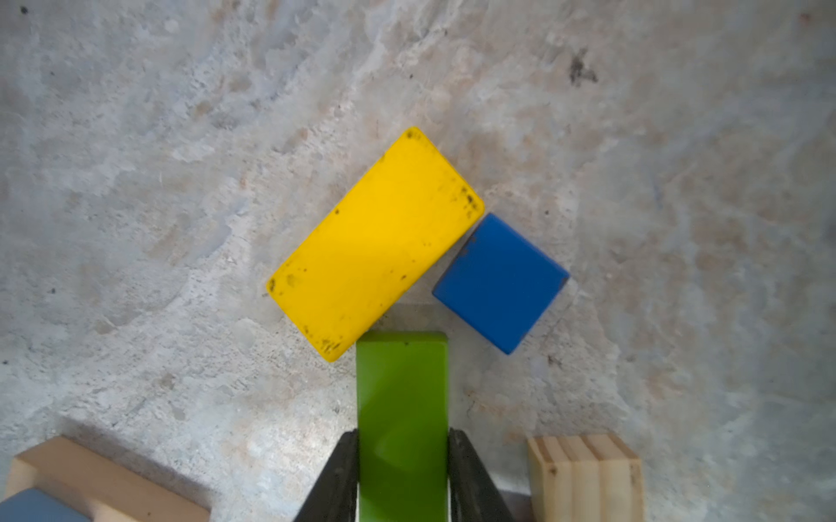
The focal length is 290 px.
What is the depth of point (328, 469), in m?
0.075
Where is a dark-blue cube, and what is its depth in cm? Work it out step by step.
Position in the image: (500, 282)
Edge pixels: (459, 252), (541, 316)
Apparent span = √((541 − 459)² + (316 − 252)²) = 104 px
True span ≈ 3.0 cm
Distance = focal length × true span ÷ apparent span = 290 × 3.0 ÷ 104 = 8.4 cm
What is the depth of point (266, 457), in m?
0.116
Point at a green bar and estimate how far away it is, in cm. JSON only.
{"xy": [402, 397], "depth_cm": 9.3}
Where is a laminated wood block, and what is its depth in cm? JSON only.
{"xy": [586, 479], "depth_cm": 8.9}
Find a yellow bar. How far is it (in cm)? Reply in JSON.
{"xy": [375, 244], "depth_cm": 7.8}
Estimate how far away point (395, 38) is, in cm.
10.2
